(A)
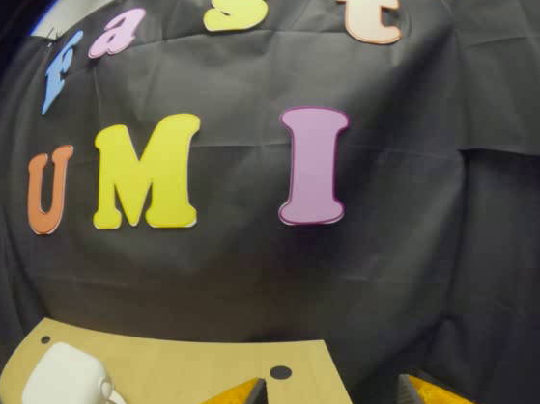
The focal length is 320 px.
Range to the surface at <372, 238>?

roughly 0.79 m

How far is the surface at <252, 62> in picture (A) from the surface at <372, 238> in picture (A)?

roughly 0.61 m

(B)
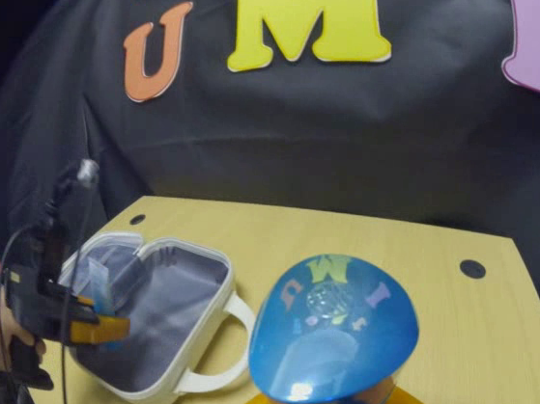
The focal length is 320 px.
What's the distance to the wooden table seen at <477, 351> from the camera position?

roughly 0.31 m

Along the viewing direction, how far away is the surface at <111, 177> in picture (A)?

roughly 0.77 m

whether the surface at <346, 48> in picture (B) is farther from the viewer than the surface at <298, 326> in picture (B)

yes

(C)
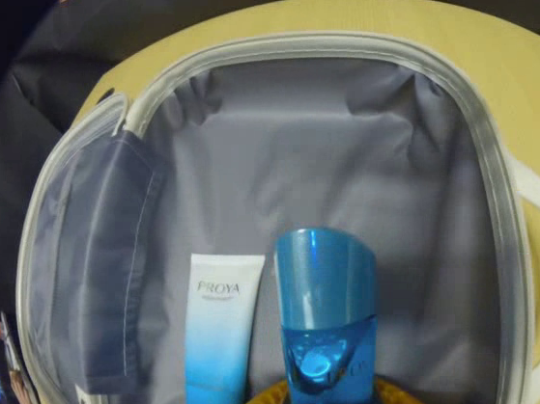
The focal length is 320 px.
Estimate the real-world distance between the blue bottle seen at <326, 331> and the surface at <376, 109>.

roughly 0.17 m

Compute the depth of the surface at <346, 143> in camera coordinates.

roughly 0.20 m

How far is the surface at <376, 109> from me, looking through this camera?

roughly 0.20 m

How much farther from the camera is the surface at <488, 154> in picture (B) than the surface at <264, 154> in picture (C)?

0.31 m

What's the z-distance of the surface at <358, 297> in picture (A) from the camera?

roughly 0.80 m

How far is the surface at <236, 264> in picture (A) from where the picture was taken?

roughly 0.78 m

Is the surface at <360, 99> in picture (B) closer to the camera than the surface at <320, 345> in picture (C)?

no

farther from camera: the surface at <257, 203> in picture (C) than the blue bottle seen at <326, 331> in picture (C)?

yes

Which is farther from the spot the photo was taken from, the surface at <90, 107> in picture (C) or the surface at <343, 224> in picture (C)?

the surface at <90, 107> in picture (C)

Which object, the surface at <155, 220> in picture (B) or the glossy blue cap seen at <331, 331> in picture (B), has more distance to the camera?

the surface at <155, 220> in picture (B)

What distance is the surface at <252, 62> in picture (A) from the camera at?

roughly 0.75 m

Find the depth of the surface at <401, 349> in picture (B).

roughly 0.06 m

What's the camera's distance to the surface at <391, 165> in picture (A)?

roughly 0.79 m

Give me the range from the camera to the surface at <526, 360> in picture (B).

roughly 0.28 m

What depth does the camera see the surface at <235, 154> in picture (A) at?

roughly 0.76 m

